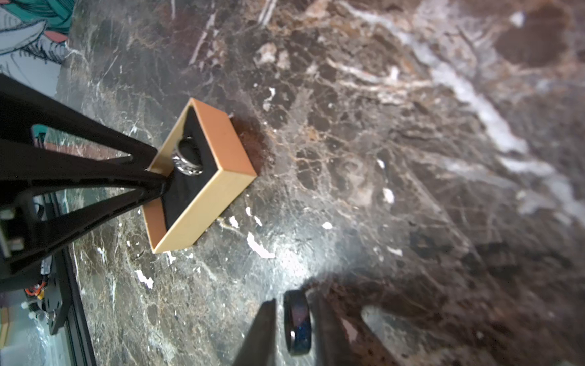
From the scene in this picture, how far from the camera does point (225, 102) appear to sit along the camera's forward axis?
14.6 centimetres

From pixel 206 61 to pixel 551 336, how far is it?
0.669 ft

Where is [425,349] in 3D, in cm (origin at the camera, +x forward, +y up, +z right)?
(7.7, -5.3, 4.5)

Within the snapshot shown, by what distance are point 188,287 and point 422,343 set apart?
0.14m

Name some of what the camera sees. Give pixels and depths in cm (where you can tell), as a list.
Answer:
- box (202, 210): 12.3 cm
- dark ring (299, 321)
- desk (390, 151): 8.8 cm

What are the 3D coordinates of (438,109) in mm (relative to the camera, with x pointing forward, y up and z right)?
(80, 24, 52)

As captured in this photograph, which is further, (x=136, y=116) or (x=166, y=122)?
(x=136, y=116)

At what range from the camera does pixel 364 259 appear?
3.56 inches

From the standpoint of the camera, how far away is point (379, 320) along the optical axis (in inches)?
3.38

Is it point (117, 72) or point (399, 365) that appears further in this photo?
point (117, 72)

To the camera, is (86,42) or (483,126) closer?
(483,126)

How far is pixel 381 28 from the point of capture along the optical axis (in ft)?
0.31

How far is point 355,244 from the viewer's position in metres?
0.09

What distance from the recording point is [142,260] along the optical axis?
192 millimetres

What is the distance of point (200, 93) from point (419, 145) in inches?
5.73

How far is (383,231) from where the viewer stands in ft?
0.29

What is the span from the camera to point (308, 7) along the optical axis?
0.12 metres

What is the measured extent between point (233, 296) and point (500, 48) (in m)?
0.15
